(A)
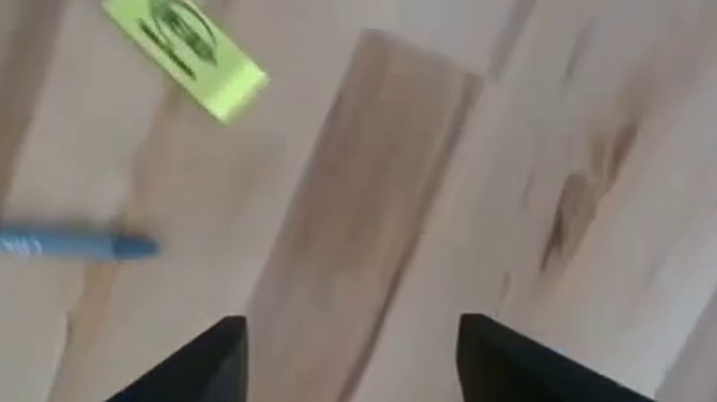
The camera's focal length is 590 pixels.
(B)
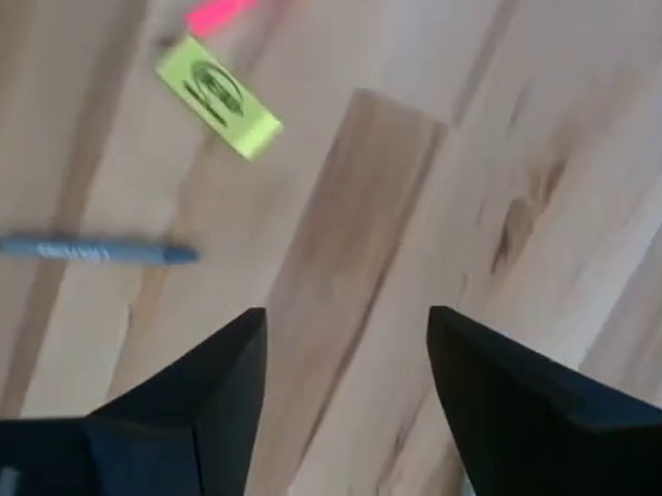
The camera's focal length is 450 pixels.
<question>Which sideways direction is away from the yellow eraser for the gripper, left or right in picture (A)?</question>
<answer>right</answer>
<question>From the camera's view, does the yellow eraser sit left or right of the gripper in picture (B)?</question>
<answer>left</answer>
